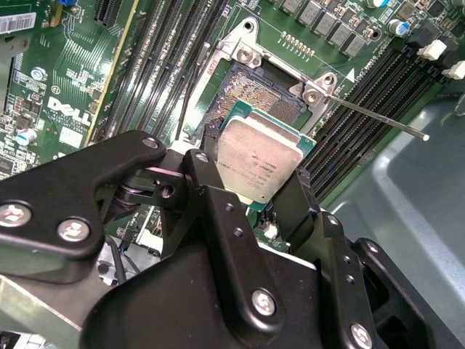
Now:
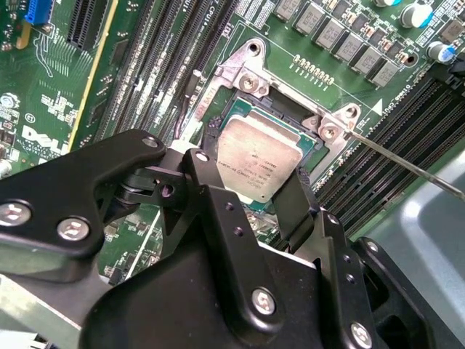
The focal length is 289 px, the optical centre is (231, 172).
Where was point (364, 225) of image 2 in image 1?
[341, 181]
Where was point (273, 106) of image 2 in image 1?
[265, 75]
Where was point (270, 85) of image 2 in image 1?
[262, 57]
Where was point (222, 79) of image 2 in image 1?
[222, 53]
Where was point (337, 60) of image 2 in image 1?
[316, 35]
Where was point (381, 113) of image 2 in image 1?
[353, 81]
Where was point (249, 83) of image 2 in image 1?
[245, 56]
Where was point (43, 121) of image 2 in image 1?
[67, 92]
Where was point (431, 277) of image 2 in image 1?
[395, 213]
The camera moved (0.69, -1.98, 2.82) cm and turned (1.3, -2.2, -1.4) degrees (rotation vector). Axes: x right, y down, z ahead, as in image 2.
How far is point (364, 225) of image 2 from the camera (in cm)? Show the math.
Same point in image 1: (341, 181)
Lens distortion: small
With the camera's turn undone = (341, 181) rotated by (-1.3, 2.2, 1.4) degrees = (354, 191)
Disparity in y = 191 - 225 = -34 px
Pixels from centre = 191 - 172 = 19 px
Depth = (focal length * move down - pixels from centre * move ahead) / disparity = (289 * (-1.98) - 19 * 2.82) / (-34) = (-572.22 - 53.58) / (-34) = -625.8 / (-34) = 18.4 cm
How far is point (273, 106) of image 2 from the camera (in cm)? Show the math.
Same point in image 1: (265, 75)
Lens distortion: small
With the camera's turn undone = (265, 75) rotated by (-1.3, 2.2, 1.4) degrees = (278, 83)
Disparity in y = 83 - 106 = -23 px
Pixels from centre = 83 - 172 = -89 px
Depth = (focal length * move down - pixels from centre * move ahead) / disparity = (289 * (-1.98) - (-89) * 2.82) / (-23) = (-572.22 - (-250.98)) / (-23) = -321.24 / (-23) = 14.0 cm
